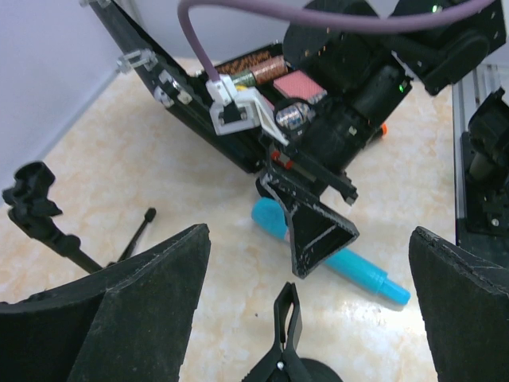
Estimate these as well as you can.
| claw tip to the small tripod stand located at x=33, y=210 distance | 11.5 inches |
